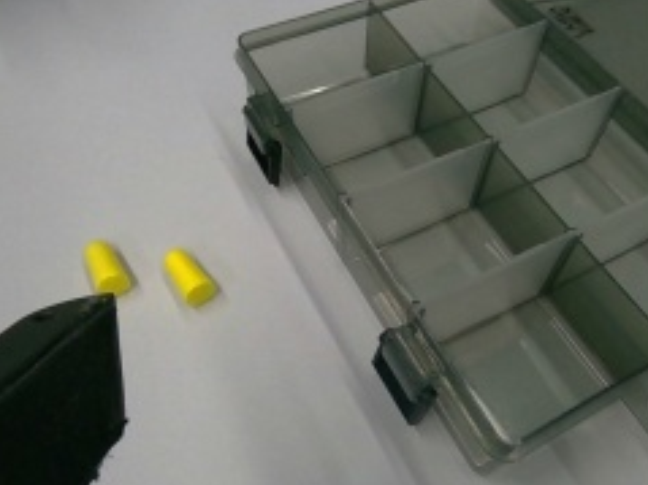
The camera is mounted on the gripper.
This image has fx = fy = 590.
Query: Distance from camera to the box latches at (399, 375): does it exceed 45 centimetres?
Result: No.
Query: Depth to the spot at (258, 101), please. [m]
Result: It's 0.241 metres away.
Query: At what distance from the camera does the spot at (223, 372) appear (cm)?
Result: The spot at (223, 372) sits about 21.5 centimetres away.
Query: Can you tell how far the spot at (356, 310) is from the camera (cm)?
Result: The spot at (356, 310) sits about 22.8 centimetres away.
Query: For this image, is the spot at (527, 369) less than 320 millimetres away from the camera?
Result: Yes.
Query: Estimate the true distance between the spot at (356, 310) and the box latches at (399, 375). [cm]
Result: Best guess: 4.5 centimetres.
